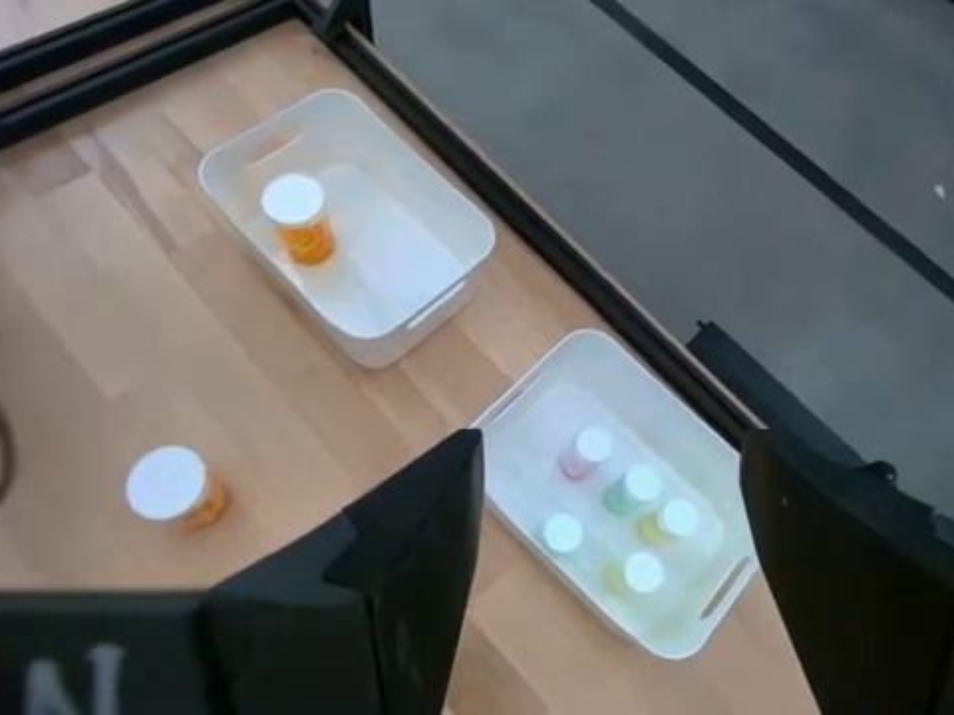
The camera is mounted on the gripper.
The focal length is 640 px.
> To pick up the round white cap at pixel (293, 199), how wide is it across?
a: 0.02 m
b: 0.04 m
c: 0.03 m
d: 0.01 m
b
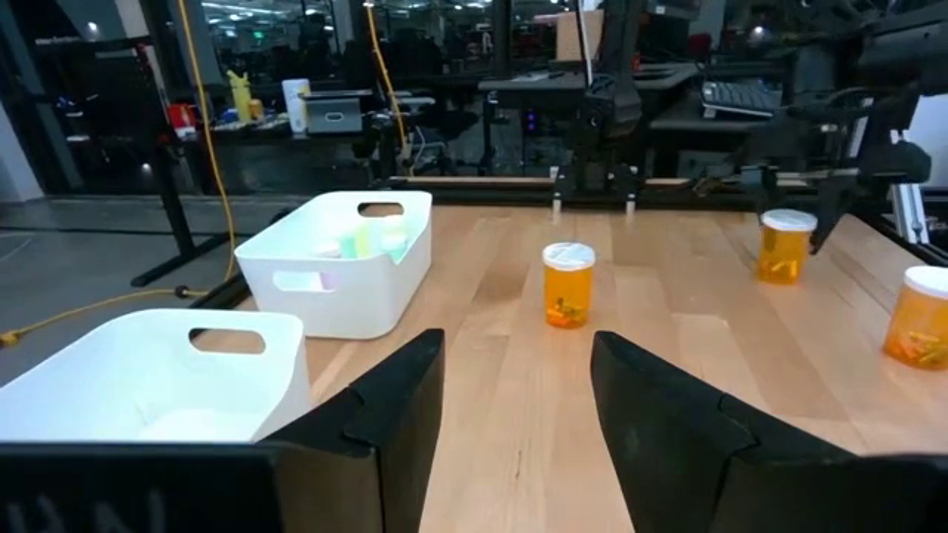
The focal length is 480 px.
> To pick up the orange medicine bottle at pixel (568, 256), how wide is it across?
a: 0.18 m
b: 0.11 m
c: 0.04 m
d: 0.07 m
c
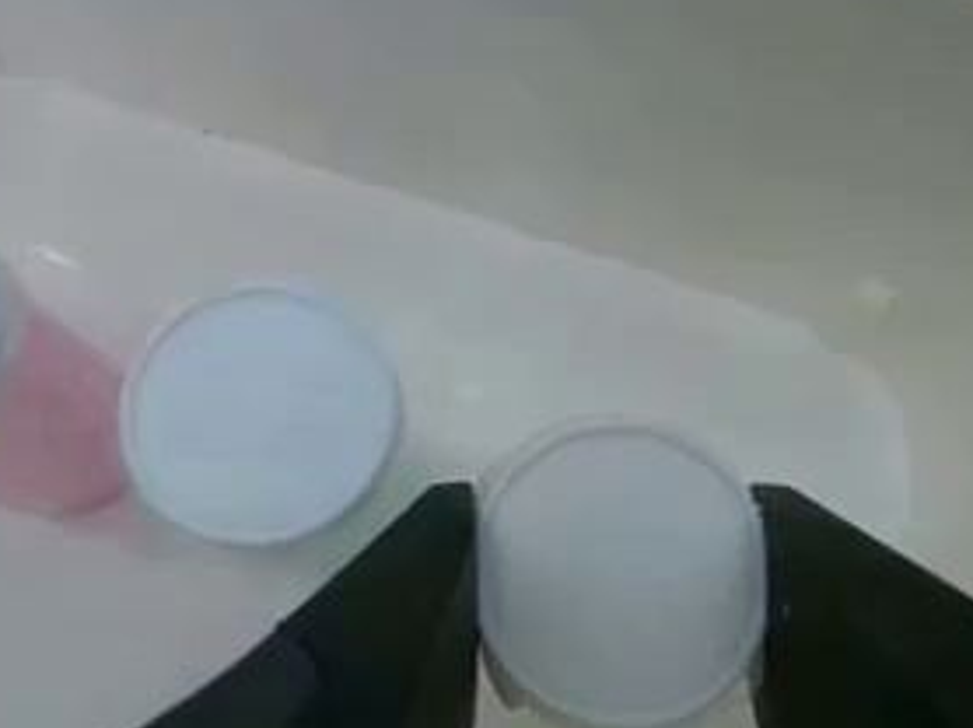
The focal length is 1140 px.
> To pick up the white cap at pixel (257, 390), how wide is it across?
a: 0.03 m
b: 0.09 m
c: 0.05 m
a
